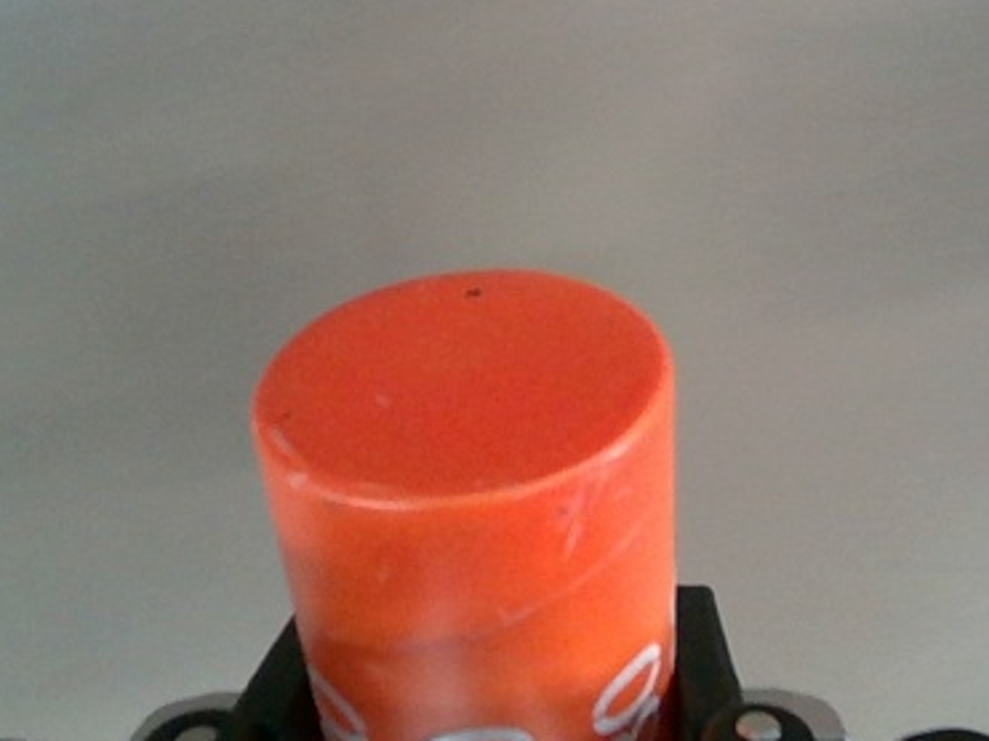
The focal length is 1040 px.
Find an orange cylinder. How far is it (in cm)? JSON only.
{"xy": [465, 435], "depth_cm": 10.3}
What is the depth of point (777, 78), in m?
0.254
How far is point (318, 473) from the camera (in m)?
0.099
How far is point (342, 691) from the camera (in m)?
0.111
